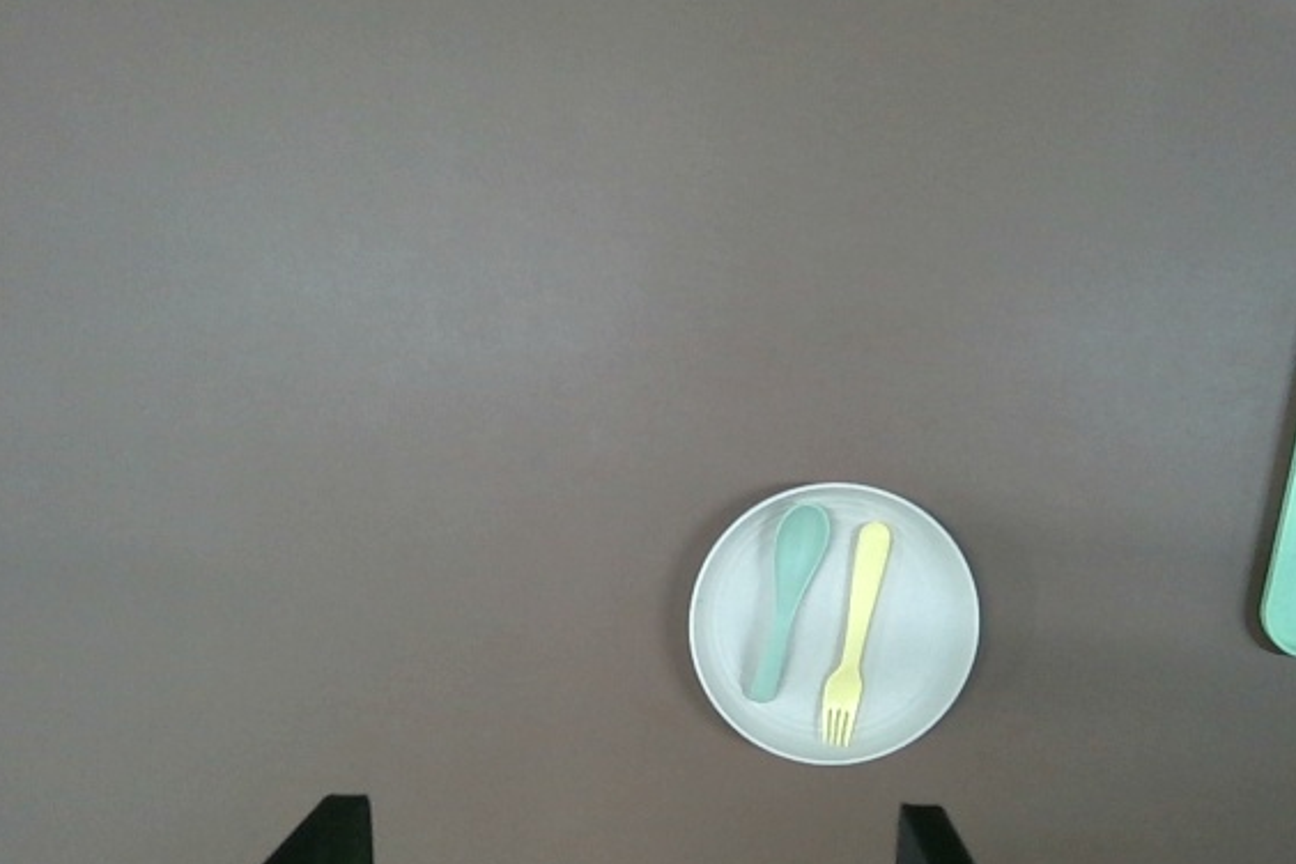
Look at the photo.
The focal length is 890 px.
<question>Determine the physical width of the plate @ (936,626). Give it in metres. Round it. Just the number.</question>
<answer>0.20</answer>
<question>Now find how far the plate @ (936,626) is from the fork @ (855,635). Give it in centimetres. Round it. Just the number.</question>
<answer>6</answer>
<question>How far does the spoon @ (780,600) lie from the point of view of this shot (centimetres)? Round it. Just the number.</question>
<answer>63</answer>
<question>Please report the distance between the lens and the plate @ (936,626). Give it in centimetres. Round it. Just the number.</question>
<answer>63</answer>
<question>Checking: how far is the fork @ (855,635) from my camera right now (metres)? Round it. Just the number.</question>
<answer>0.63</answer>
